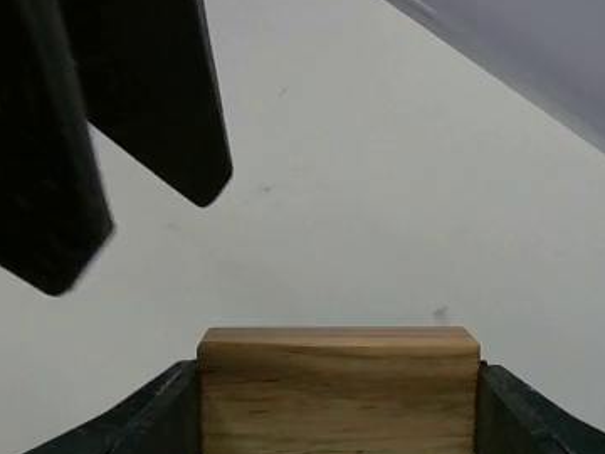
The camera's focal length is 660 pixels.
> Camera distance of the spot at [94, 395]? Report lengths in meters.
roughly 0.470 m
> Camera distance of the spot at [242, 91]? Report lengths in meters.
roughly 0.683 m
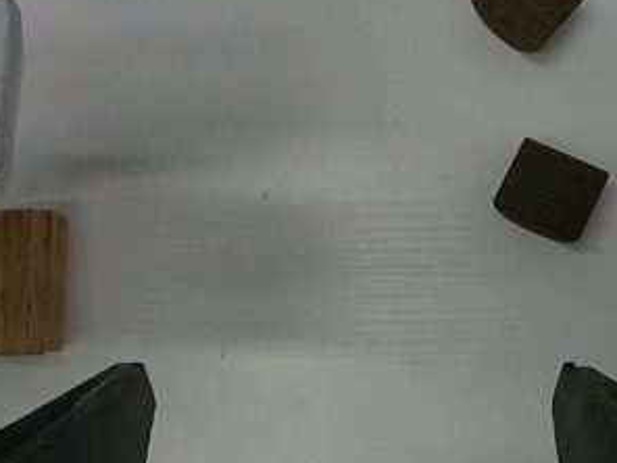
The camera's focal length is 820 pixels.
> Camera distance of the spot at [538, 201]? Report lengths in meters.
roughly 0.309 m
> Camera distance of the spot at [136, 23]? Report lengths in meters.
roughly 0.374 m
